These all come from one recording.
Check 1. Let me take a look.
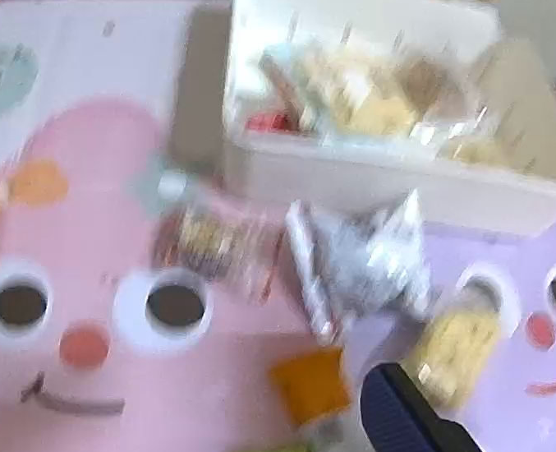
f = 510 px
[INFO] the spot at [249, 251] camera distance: 37.9 cm.
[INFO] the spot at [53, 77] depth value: 44.5 cm.
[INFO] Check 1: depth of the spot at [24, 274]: 33.4 cm.
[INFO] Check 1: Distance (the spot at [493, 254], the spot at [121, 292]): 31.5 cm.
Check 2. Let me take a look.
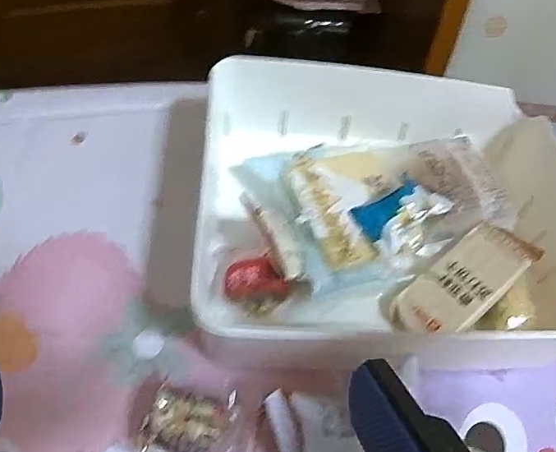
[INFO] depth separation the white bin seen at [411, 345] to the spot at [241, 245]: 10.1 cm.
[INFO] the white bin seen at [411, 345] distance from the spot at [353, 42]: 100.7 cm.
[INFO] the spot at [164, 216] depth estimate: 42.2 cm.
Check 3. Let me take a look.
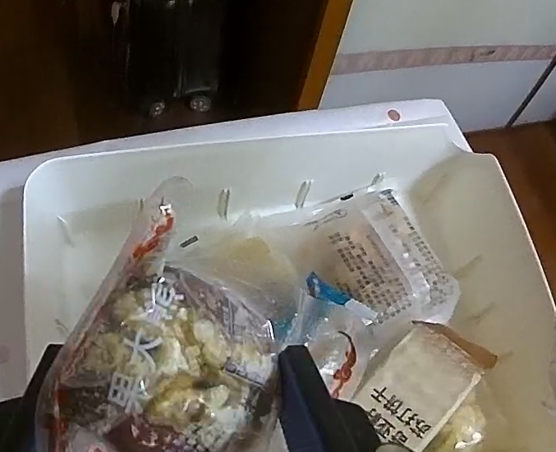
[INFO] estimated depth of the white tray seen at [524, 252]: 31.7 cm.
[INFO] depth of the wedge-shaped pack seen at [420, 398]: 29.9 cm.
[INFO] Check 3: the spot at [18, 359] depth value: 30.0 cm.
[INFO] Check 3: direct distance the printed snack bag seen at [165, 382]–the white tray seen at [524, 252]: 29.4 cm.
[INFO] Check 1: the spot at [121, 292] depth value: 34.2 cm.
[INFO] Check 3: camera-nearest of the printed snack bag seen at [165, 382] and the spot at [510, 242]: The printed snack bag seen at [165, 382].
